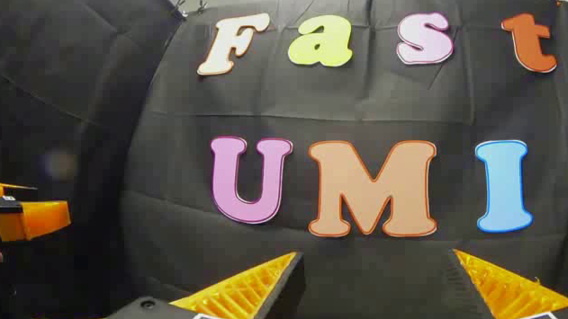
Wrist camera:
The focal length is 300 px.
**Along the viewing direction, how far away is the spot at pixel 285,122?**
Approximately 93.8 centimeters

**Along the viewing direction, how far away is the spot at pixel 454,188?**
Approximately 69.5 centimeters

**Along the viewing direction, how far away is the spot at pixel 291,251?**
Approximately 82.8 centimeters

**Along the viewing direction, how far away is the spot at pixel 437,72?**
Approximately 79.5 centimeters

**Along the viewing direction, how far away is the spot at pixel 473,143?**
Approximately 70.2 centimeters

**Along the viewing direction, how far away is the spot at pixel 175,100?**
Approximately 116.1 centimeters

